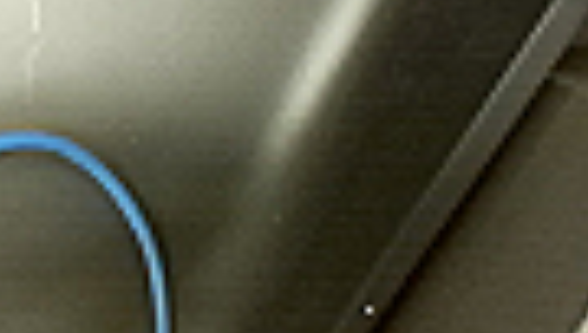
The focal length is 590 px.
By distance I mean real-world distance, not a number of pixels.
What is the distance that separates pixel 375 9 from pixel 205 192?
0.073 m

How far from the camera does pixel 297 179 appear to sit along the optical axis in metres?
0.179

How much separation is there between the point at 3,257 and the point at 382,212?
10.7cm

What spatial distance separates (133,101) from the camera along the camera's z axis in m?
0.163

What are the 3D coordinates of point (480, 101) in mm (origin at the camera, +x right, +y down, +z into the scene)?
(46, -16, 158)

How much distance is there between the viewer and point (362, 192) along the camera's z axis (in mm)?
169

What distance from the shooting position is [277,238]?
0.584ft

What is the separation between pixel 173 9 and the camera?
0.164 meters

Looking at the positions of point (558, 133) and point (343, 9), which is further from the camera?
point (343, 9)

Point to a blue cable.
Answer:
(153, 251)

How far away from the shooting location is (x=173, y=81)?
0.166m

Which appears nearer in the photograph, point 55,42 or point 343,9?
point 55,42

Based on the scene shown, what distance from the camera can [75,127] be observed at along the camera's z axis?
0.516 ft

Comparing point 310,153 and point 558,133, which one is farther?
point 310,153

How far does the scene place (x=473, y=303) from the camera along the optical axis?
0.149 m

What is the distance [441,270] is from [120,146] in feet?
0.309

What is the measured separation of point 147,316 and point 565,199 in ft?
0.381

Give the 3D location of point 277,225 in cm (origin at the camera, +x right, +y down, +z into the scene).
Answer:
(-0.5, 1.8, 17.9)
